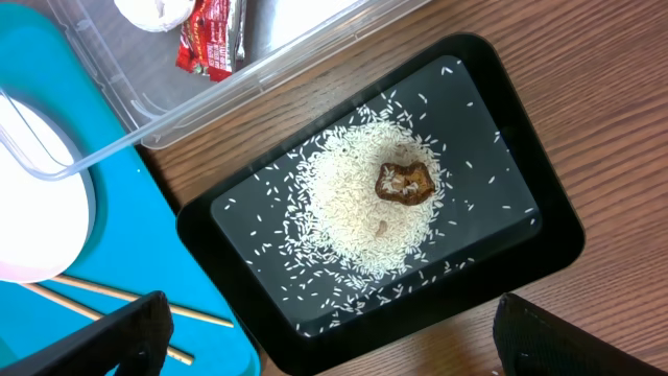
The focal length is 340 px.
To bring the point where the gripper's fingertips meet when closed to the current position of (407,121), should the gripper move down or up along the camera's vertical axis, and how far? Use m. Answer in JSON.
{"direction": "up", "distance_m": 0.086}

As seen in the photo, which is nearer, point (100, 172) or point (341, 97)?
point (341, 97)

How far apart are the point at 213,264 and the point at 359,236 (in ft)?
0.429

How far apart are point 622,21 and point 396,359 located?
0.334m

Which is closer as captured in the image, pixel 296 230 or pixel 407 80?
pixel 407 80

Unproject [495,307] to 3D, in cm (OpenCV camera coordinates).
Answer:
(14.9, 11.0, 30.6)

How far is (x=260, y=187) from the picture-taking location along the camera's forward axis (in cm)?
29.8

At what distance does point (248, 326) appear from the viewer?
0.970 feet

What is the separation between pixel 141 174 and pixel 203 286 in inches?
4.81

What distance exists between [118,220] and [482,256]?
339 millimetres

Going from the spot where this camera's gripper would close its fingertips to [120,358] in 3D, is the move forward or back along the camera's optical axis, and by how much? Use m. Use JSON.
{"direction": "back", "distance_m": 0.021}

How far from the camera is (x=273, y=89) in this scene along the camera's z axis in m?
0.276

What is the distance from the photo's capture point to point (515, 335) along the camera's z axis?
8.4cm

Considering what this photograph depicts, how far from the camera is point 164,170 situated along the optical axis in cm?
30.9

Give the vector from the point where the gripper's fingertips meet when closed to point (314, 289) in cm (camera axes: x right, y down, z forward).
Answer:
(-1.5, 6.2, 22.5)

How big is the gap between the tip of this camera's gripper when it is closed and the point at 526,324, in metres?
0.049

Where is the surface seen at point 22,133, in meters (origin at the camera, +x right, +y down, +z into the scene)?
(-0.278, -0.048, 0.302)

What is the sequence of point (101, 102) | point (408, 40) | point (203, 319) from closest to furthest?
point (408, 40)
point (101, 102)
point (203, 319)

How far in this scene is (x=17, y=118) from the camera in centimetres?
29.6

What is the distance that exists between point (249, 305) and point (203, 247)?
69mm

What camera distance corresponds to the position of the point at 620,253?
0.279 metres

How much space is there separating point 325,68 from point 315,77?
0.034 feet

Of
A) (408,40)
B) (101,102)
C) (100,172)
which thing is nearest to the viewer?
(408,40)

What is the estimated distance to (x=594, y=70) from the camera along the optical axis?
24.6 cm

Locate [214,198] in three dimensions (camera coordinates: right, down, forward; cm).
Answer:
(-10.5, 1.1, 30.6)

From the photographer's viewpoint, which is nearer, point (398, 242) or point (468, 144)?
point (468, 144)

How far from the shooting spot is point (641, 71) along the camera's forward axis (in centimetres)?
24.3
